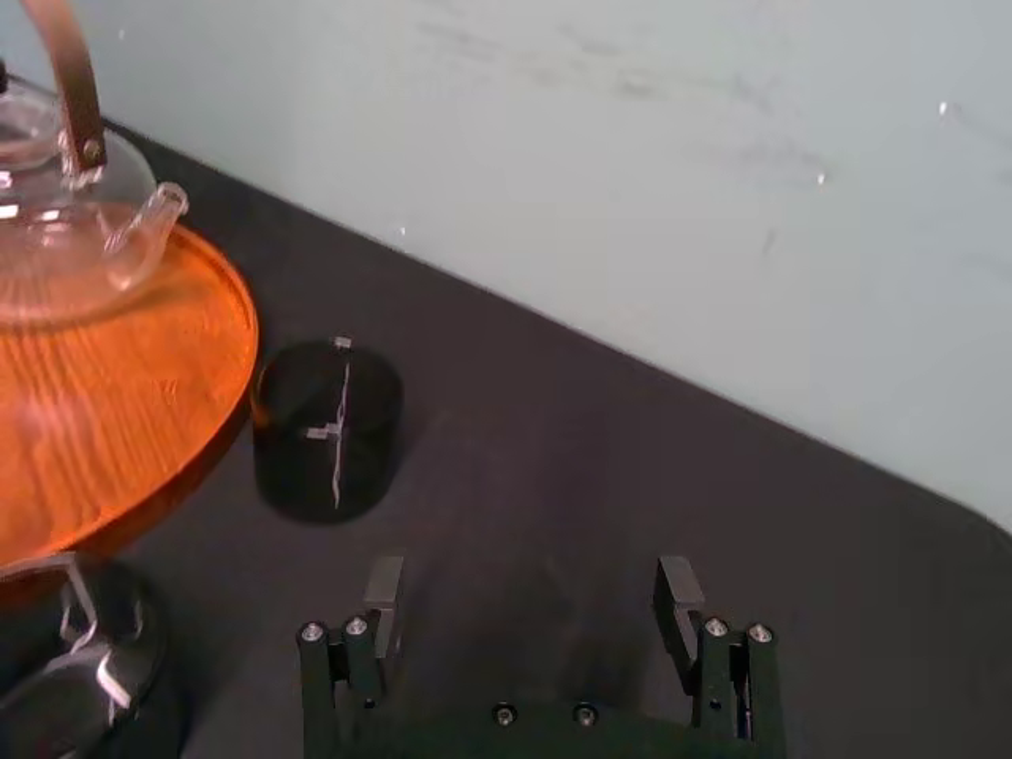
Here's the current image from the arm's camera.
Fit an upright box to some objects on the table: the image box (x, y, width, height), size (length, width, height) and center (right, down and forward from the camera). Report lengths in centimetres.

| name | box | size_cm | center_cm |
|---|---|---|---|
| black cup | [251, 338, 152, 185] | [6.5, 6.3, 5.7] | [-8.3, 2.5, 29.0] |

